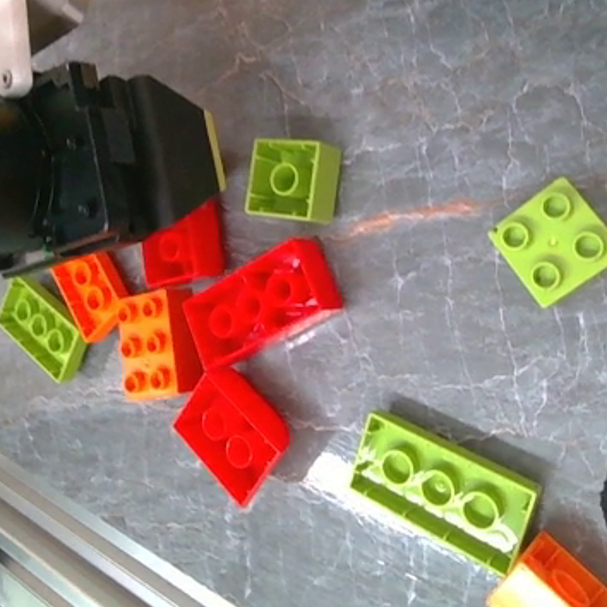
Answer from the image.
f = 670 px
1. Explaining to a person looking back at the camera: is the red lego at [232, 436] on their left or right relative to the oblong green lego at [446, 487]?
right
2. With columns numbered from the left edge, is the column shift that would bring the oblong green lego at [446, 487] to the centre negative or positive?
negative
